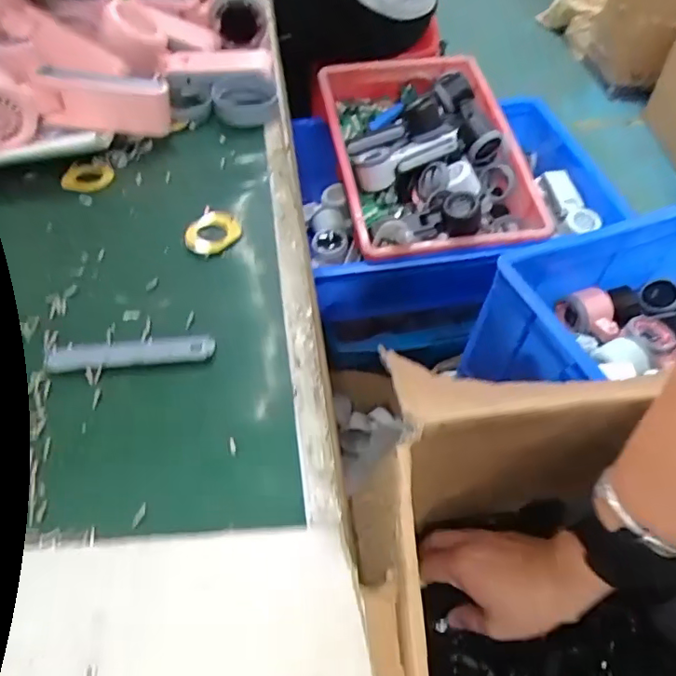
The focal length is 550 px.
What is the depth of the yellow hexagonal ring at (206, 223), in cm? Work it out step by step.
Edge pixels: (193, 253), (233, 215)
True size: about 4.0 cm
Size in pixels = sqrt((233 - 193)^2 + (253 - 215)^2) = 55 px
Depth = focal length * true size / size in pixels = 550 * 4.0 / 55 = 40.0 cm
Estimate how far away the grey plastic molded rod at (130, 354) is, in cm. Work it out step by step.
Edge pixels: (44, 360), (216, 347)
True size: about 10.2 cm
Size in pixels = sqrt((216 - 44)^2 + (360 - 347)^2) = 172 px
Depth = focal length * true size / size in pixels = 550 * 10.2 / 172 = 32.6 cm
